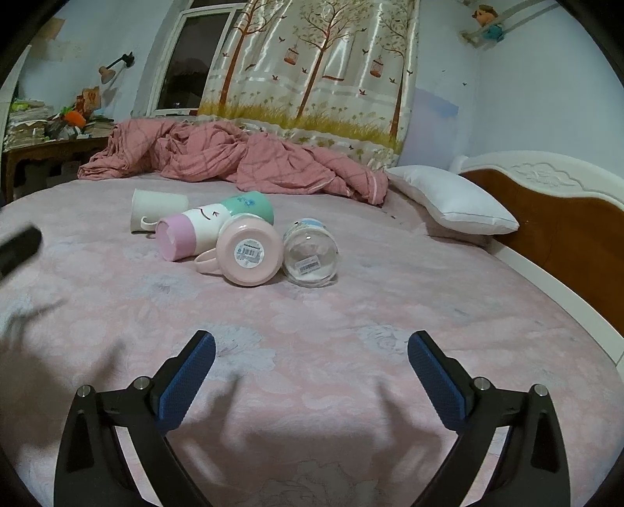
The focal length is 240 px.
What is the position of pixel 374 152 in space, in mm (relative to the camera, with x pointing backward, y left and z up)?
(-1180, -340, 610)

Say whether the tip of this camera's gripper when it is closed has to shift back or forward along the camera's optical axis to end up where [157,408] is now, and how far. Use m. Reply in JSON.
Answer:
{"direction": "back", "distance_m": 0.075}

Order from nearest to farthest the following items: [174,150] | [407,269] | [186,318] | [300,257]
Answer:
[186,318] < [300,257] < [407,269] < [174,150]

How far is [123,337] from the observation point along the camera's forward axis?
14.9 centimetres

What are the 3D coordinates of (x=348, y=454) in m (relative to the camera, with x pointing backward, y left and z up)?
(-0.111, -0.022, -0.117)

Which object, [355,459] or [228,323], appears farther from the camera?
[228,323]

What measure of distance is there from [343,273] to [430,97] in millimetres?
1442

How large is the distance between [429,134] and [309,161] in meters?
0.81

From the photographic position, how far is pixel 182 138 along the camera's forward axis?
3.029 feet

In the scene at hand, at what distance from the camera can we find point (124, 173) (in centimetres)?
76.9

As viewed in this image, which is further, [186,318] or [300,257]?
[300,257]

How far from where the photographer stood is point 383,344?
0.735 feet

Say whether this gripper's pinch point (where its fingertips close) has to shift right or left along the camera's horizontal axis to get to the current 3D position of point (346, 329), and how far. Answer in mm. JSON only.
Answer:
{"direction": "right", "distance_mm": 35}

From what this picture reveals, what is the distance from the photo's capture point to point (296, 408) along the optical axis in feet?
0.46

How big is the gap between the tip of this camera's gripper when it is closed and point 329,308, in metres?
0.15

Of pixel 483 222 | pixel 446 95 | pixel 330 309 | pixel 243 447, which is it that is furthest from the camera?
pixel 446 95

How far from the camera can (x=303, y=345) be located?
207mm

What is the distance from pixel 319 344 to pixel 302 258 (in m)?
0.13

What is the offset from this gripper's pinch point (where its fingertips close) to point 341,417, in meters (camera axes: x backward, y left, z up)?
(-0.009, -0.019, -0.068)

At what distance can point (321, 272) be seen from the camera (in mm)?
315

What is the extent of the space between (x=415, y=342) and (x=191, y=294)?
22.9 centimetres

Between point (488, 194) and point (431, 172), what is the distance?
0.852ft

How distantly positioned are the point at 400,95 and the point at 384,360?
4.539 feet

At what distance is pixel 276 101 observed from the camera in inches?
43.16

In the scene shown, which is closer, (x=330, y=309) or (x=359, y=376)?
(x=359, y=376)

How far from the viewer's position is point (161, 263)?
0.928 feet

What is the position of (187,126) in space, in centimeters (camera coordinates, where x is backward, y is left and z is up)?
(-94.2, 63.0, 69.2)
